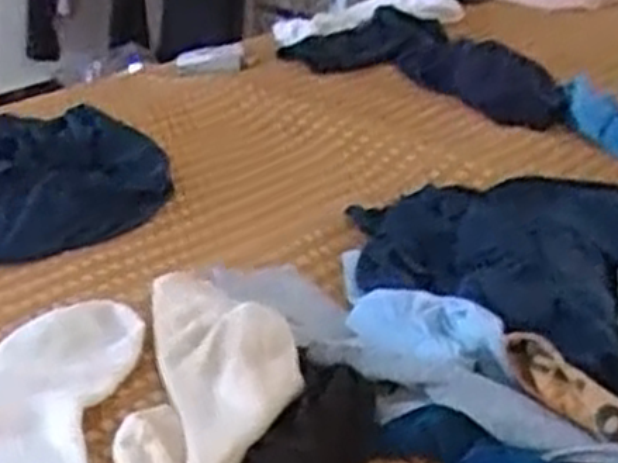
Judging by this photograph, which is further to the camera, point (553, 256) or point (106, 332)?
point (553, 256)

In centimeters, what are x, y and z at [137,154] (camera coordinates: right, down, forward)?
(-15.1, -6.9, 94.3)

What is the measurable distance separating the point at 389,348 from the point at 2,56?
2.007 m

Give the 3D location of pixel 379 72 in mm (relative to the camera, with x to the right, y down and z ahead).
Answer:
(78, -180, 1248)

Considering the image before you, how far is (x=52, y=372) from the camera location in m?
0.677

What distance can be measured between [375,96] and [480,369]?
0.554m

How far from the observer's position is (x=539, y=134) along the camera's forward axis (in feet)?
3.736

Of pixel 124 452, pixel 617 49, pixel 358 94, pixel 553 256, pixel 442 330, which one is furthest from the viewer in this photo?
pixel 617 49

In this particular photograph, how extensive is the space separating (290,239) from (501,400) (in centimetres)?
28.7

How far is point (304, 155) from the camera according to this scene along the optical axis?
3.374 ft

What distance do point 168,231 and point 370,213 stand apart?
0.568 feet

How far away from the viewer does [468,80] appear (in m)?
1.217

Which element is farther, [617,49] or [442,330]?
[617,49]

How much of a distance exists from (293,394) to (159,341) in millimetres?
110

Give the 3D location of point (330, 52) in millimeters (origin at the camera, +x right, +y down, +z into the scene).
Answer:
(23, -209, 1282)

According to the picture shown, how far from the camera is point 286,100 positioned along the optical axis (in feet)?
3.746

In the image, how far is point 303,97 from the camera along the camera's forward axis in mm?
1154

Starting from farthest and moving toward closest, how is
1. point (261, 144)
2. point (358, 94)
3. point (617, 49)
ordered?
point (617, 49)
point (358, 94)
point (261, 144)

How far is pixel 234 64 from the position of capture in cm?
126.0

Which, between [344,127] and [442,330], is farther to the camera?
[344,127]

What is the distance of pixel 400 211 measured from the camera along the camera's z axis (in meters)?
0.912

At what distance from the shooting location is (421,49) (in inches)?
49.77

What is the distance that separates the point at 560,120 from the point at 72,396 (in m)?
0.676
